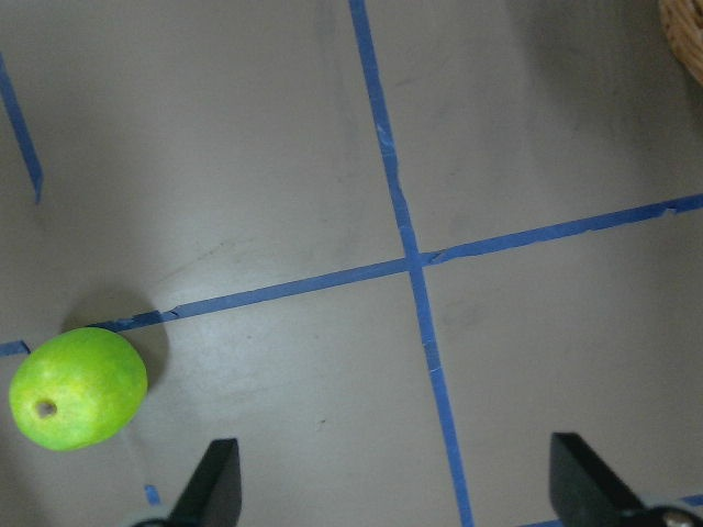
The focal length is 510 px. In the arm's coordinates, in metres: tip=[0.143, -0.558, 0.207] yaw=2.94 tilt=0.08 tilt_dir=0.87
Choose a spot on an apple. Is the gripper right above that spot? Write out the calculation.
Apple: at (79, 389)
Spot straight below the gripper: (381, 291)
Error right in the picture ≈ -0.195 m
Error up in the picture ≈ -0.049 m
Picture right, in the arm's axes = (cos(yaw), sin(yaw)) = (cos(2.94), sin(2.94)) = (-0.980, 0.200)
Picture up, in the arm's axes = (-sin(yaw), cos(yaw)) = (-0.200, -0.980)
Move = error right · picture right + error up · picture up = -0.195 · (-0.980, 0.200) + (-0.049) · (-0.200, -0.980) = (0.201, 0.009) m
New position = tip + move = (0.143, -0.558) + (0.201, 0.009) = (0.344, -0.549) m
Length of the move = √(0.201² + 0.009²) = 0.201 m
Lined up (within 0.02 m)? 0.201 ≥ 0.02, so no
